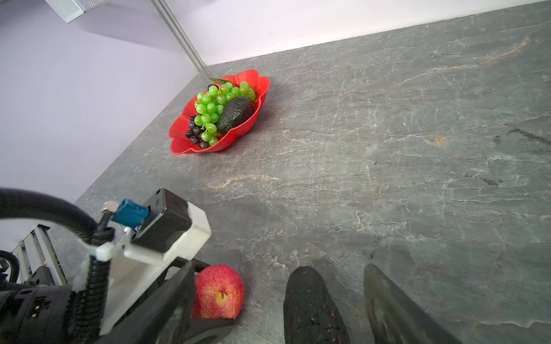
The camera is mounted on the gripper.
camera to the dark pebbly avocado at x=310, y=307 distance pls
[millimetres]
156 millimetres
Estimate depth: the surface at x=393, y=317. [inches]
2.7 inches
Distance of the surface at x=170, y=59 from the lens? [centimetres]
75.8 centimetres
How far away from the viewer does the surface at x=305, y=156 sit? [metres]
0.313 metres
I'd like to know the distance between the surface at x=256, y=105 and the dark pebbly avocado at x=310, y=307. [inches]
14.4 inches
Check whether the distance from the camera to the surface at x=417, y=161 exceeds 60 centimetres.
no
